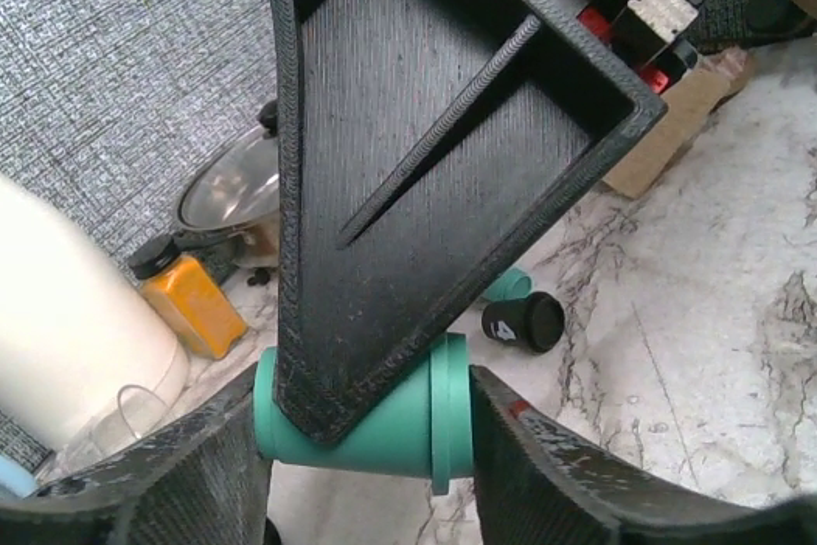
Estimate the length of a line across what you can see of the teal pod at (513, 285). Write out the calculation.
Real size ≈ 2.5 cm
Opposite edges: (498, 301), (526, 273)
Size in the image = √((526 − 498)² + (301 − 273)²) = 40 px
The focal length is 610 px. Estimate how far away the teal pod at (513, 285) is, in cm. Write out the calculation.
Distance from the camera = focal length × real size ÷ size in the image = 610 × 2.5 ÷ 40 = 38.1 cm
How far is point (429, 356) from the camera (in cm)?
11.6
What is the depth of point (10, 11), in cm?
52.9
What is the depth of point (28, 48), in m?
0.543
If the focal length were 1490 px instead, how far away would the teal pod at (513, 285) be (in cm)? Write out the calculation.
Distance from the camera = focal length × real size ÷ size in the image = 1490 × 2.5 ÷ 40 = 93.1 cm
